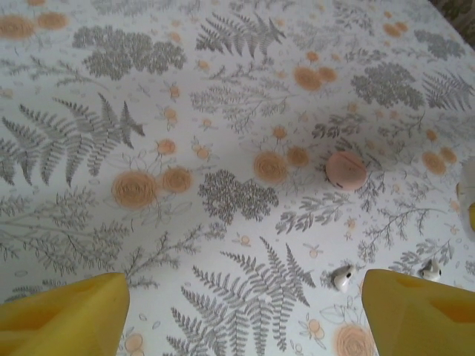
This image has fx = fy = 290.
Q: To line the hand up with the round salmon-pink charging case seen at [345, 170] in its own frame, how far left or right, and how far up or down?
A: right 0.119 m and down 0.066 m
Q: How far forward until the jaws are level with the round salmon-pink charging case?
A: ~0.234 m
